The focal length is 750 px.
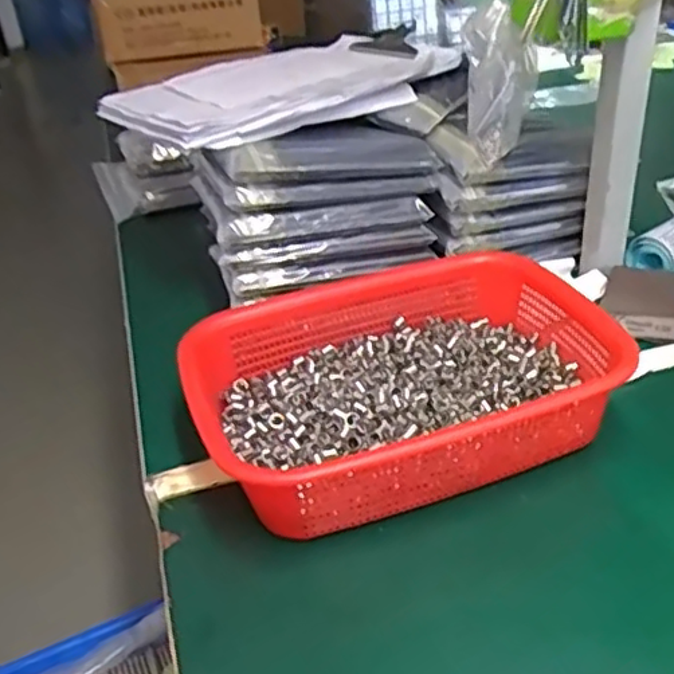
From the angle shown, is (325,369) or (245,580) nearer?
(245,580)

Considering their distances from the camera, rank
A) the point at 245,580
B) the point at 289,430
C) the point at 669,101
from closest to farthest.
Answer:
the point at 245,580, the point at 289,430, the point at 669,101

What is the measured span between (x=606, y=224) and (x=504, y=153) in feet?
0.403

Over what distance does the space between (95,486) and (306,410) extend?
1693 millimetres

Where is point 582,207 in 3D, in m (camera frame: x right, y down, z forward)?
(0.235, -0.124, 0.713)

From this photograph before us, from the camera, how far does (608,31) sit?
573 mm

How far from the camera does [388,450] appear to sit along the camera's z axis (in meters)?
0.427

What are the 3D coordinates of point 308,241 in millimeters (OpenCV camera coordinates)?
(-24, -82, 665)

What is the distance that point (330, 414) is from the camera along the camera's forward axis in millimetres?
493

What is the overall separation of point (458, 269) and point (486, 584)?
277 millimetres

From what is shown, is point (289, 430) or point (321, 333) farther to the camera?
point (321, 333)

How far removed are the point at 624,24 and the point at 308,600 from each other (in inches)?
18.72

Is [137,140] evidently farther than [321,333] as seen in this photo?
Yes

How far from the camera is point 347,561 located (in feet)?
1.490

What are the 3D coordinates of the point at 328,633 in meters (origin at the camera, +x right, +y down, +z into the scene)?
(-0.005, 0.168, 0.421)

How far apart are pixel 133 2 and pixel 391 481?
1174 mm

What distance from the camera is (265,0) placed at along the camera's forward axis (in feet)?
7.160

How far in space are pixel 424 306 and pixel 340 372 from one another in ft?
0.370

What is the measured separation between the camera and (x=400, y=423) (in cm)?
48.1

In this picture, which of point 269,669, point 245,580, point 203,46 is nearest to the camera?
point 269,669

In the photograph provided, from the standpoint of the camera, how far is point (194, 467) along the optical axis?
535 mm

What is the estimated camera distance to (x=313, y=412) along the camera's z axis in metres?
0.497

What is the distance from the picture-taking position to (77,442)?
2094 mm
